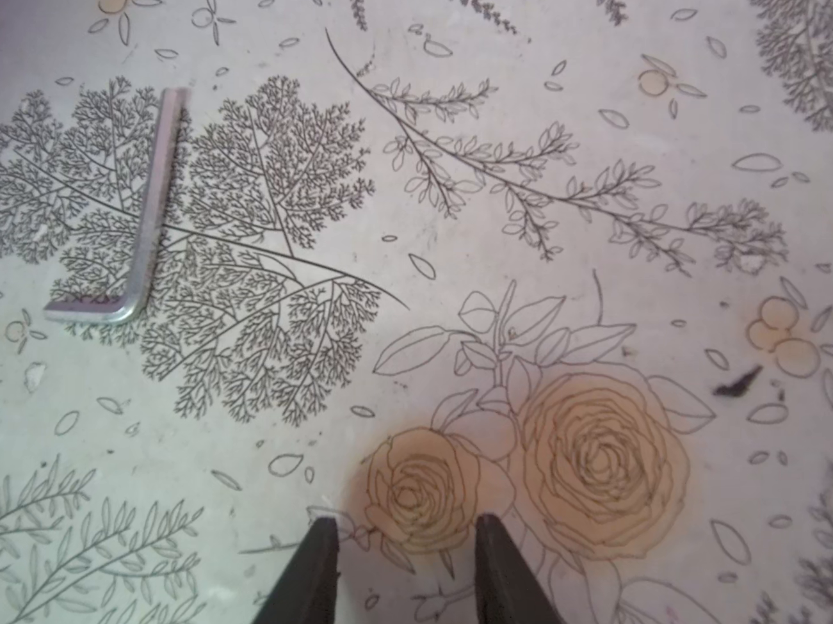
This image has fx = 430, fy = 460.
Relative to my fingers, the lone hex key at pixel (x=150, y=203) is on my left.
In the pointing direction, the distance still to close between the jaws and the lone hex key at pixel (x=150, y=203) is 5.5 centimeters.
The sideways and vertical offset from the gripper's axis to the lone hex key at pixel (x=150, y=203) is 6.8 centimeters left and 5.6 centimeters up.
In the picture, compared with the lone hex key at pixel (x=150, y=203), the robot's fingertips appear lower.
